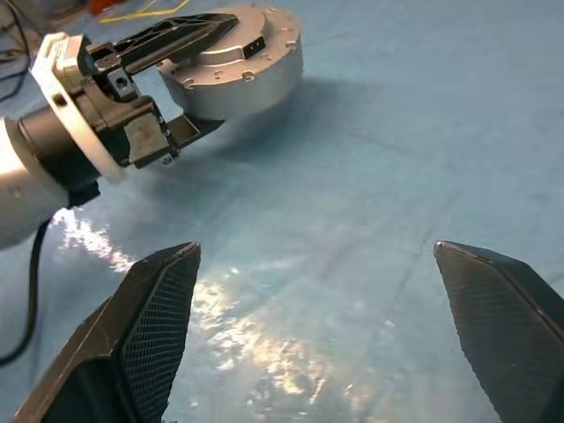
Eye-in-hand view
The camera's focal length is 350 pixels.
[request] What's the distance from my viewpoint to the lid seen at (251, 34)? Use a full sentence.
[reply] From where the picture was taken, the lid seen at (251, 34) is about 20.2 centimeters away.
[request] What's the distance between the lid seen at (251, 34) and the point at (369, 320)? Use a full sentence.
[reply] From the lid seen at (251, 34) to the point at (369, 320) it is 16.7 centimeters.
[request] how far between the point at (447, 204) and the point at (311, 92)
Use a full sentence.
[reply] The Euclidean distance from the point at (447, 204) to the point at (311, 92) measures 14.8 centimeters.
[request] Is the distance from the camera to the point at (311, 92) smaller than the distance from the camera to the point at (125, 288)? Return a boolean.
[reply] False
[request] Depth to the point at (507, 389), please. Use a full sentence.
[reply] The z-distance from the camera to the point at (507, 389) is 7.1 centimeters.
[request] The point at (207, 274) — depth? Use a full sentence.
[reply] In this image, the depth of the point at (207, 274) is roughly 18.9 centimeters.
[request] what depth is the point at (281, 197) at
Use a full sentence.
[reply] From the viewpoint of this photo, the point at (281, 197) is 20.9 centimeters away.
